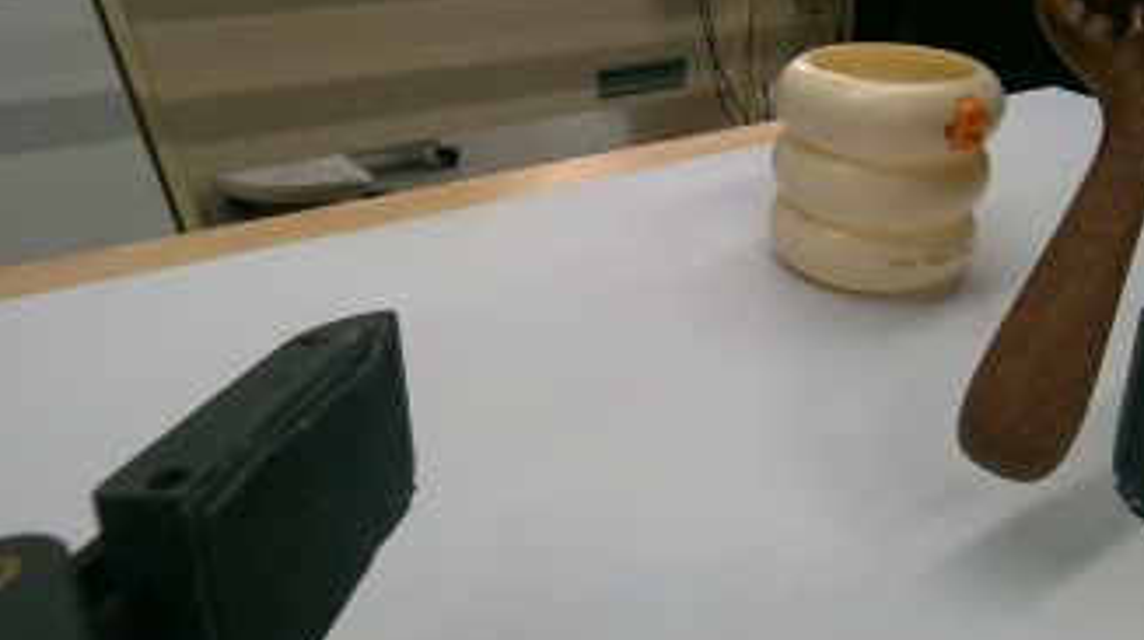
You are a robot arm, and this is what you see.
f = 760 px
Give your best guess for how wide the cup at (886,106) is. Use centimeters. Approx. 9.4 centimeters
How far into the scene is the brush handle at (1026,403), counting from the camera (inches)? Approx. 7.9 inches
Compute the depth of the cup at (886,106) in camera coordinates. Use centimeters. Approx. 30.8 centimeters
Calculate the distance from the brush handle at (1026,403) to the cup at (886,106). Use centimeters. Approx. 15.2 centimeters
